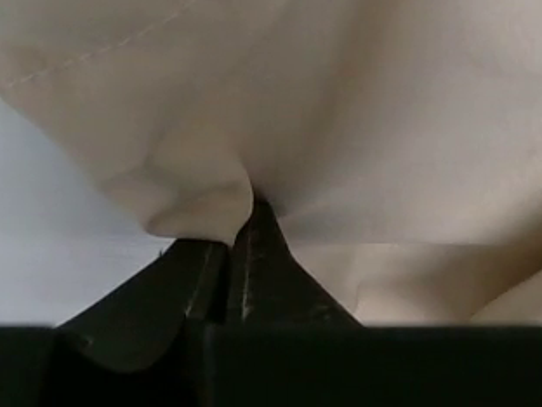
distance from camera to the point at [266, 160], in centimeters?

13.1 cm.

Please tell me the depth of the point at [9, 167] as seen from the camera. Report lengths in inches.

5.5 in.

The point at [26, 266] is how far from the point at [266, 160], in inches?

2.9 in.

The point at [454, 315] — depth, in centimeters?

17.0 cm.

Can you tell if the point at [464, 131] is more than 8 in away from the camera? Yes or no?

No.

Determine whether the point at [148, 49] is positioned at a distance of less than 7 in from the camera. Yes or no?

Yes.

